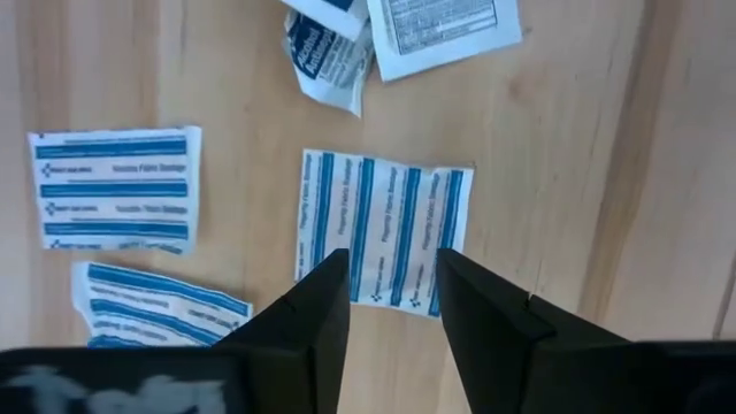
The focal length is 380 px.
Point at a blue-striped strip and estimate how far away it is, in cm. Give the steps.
Pixel: (415, 173)
Opposite edges: (395, 305), (414, 169)
Apparent size = √((414 − 395)² + (305 − 169)²) = 137 px
True size ≈ 5.5 cm
Depth = focal length × true size ÷ apparent size = 380 × 5.5 ÷ 137 = 15.3 cm
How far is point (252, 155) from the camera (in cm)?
15.3
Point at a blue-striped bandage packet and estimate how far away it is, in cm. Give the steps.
Pixel: (382, 207)
Opposite edges: (298, 224), (463, 244)
Apparent size = √((463 − 298)² + (244 − 224)²) = 166 px
True size ≈ 6.5 cm
Depth = focal length × true size ÷ apparent size = 380 × 6.5 ÷ 166 = 14.9 cm
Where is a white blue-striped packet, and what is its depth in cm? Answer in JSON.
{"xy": [144, 309], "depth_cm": 17.3}
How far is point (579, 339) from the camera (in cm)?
6.2
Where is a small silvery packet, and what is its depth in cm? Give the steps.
Pixel: (330, 59)
Opposite edges: (289, 57), (368, 70)
Apparent size = √((368 − 289)² + (70 − 57)²) = 80 px
True size ≈ 3.0 cm
Depth = focal length × true size ÷ apparent size = 380 × 3.0 ÷ 80 = 14.2 cm
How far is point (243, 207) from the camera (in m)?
0.157
